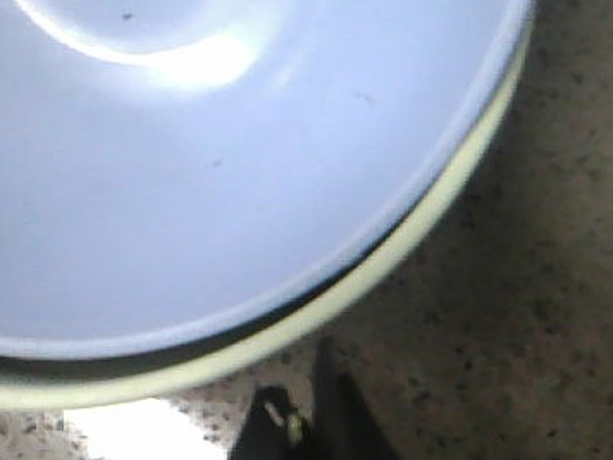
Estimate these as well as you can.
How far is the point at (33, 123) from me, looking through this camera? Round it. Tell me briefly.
I'd say 0.15 metres.

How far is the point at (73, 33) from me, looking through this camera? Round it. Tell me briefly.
I'd say 0.16 metres.

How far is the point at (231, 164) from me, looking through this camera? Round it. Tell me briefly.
I'd say 0.14 metres.

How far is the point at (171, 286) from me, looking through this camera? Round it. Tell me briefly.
I'd say 0.12 metres.

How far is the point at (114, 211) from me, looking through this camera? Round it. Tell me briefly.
I'd say 0.14 metres.

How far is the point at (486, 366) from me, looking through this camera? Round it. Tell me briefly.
I'd say 0.16 metres.

